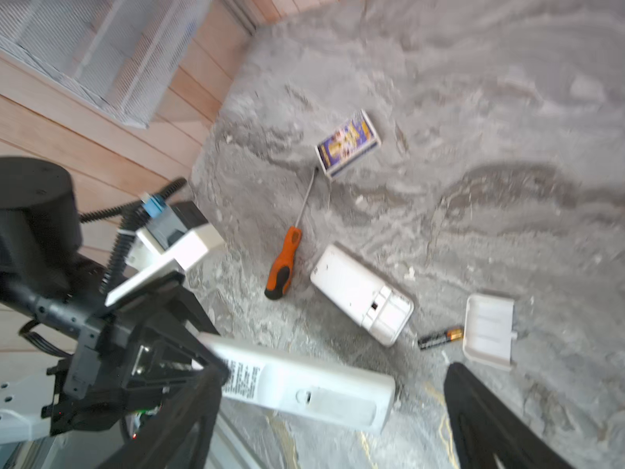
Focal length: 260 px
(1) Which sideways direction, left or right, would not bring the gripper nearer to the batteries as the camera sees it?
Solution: Left.
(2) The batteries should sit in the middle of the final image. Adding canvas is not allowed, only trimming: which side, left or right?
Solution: Left.
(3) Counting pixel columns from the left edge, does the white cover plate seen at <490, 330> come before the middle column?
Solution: No.
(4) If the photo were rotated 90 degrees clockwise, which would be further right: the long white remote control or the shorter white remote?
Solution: The shorter white remote.
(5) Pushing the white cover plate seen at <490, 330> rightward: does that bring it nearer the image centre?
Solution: No.
